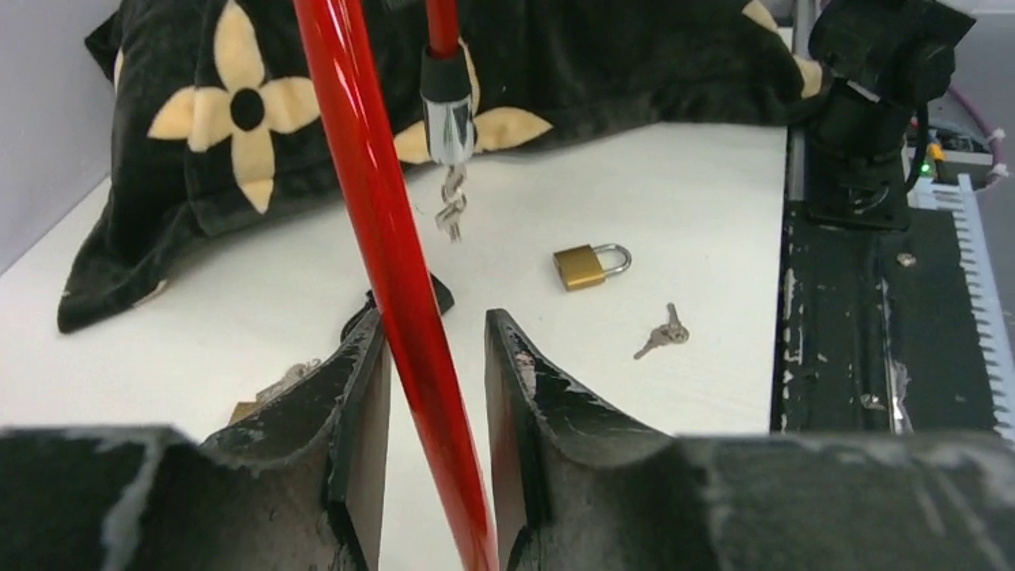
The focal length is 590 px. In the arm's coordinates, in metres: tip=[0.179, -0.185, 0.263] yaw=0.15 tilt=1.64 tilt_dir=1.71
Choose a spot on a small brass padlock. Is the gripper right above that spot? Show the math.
Small brass padlock: pixel (584, 272)
Going straight down, the gripper lands at: (439, 319)
Error right in the picture ≈ 0.066 m
Error up in the picture ≈ 0.212 m
Picture right, in the arm's axes = (cos(yaw), sin(yaw)) = (cos(0.15), sin(0.15)) = (0.989, 0.149)
Picture up, in the arm's axes = (-sin(yaw), cos(yaw)) = (-0.149, 0.989)
Move = error right * picture right + error up * picture up = 0.066 * (0.989, 0.149) + 0.212 * (-0.149, 0.989) = (0.034, 0.220) m
New position = tip + move = (0.179, -0.185) + (0.034, 0.220) = (0.213, 0.035) m
Distance to move = sqrt(0.034^2 + 0.220^2) = 0.223 m
Lined up (within 0.02 m)? 0.223 >= 0.02, so no
